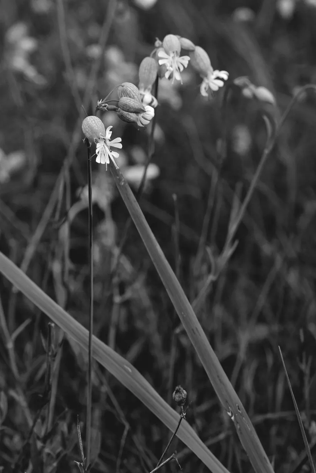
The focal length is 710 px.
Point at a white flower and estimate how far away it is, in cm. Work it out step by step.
Pixel: (106, 148)
Edge pixels: (106, 169), (108, 126)
Span in pixels = sqrt((108 - 106)**2 + (169 - 126)**2) = 43 px
Physical span ~ 1.9 cm
Distance = focal length * physical span / span in pixels = 710 * 1.9 / 43 = 31.4 cm
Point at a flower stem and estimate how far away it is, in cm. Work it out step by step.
Pixel: (92, 303)
Edge pixels: (87, 140), (87, 464)
Span in pixels = 464 - 140 = 324 px
Physical span ~ 15.5 cm
Distance = focal length * physical span / span in pixels = 710 * 15.5 / 324 = 34.0 cm
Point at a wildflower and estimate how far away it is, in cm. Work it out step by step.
Pixel: (101, 140)
Edge pixels: (88, 116), (117, 168)
Span in pixels = sqrt((117 - 88)**2 + (168 - 116)**2) = 60 px
Physical span ~ 2.6 cm
Distance = focal length * physical span / span in pixels = 710 * 2.6 / 60 = 30.8 cm
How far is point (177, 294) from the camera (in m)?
0.331
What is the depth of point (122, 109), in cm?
31.9
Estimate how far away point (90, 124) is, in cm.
30.7
